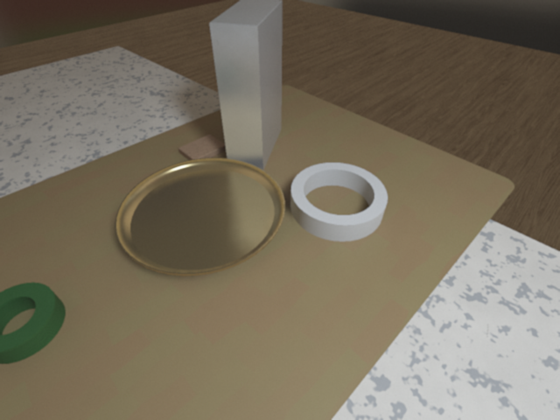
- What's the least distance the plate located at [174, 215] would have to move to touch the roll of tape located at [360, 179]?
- 0.3 in
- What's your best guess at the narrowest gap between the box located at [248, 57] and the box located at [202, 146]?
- 0.5 in
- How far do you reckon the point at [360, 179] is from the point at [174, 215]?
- 8.3 in
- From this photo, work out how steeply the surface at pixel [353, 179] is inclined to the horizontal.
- 90 degrees
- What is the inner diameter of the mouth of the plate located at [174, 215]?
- 6.8 in
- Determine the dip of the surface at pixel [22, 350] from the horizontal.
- 90 degrees
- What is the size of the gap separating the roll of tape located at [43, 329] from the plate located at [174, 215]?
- 2.4 in
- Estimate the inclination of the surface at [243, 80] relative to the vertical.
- 0 degrees
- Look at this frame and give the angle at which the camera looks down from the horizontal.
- 44 degrees
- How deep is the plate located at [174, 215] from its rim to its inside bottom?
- 0.4 in
